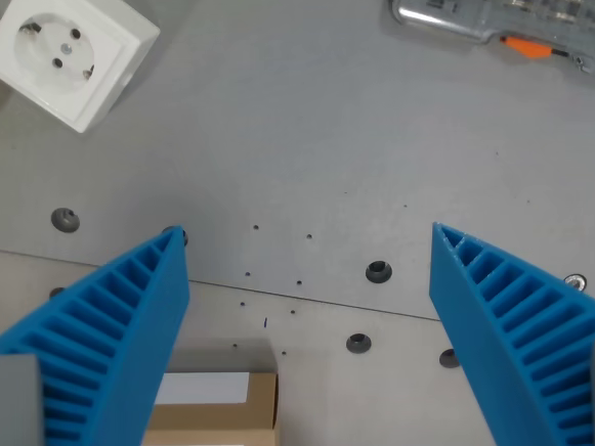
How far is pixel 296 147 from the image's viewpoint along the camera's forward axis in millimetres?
387

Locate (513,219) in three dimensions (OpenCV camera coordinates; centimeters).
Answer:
(14.2, -0.2, 40.7)

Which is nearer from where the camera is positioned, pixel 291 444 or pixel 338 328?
pixel 338 328

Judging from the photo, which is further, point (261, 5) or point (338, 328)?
point (338, 328)

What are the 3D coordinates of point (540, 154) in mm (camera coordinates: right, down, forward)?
(152, -43, 388)

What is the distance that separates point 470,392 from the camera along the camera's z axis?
0.468 meters

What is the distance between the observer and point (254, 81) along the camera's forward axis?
371 mm

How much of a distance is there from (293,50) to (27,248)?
0.219 meters

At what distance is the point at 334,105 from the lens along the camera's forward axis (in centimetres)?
37.6

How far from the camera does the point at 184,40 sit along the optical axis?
0.361 m

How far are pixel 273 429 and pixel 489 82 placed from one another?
0.256 m

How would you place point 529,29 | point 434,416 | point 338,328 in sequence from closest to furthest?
point 529,29
point 338,328
point 434,416

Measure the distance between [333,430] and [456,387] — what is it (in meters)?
0.101

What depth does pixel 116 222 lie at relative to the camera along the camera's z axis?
410 millimetres

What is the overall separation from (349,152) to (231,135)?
0.074 meters

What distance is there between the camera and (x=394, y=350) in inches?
17.77

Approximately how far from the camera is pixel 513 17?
33.9 cm

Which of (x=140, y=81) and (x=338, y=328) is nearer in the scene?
(x=140, y=81)

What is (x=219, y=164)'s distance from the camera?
39.3 centimetres

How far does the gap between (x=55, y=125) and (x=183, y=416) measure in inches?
8.06

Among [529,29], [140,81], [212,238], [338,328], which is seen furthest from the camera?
[338,328]

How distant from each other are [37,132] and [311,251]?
7.36 inches

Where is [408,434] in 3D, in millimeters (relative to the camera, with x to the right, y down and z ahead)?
(87, 167, 485)
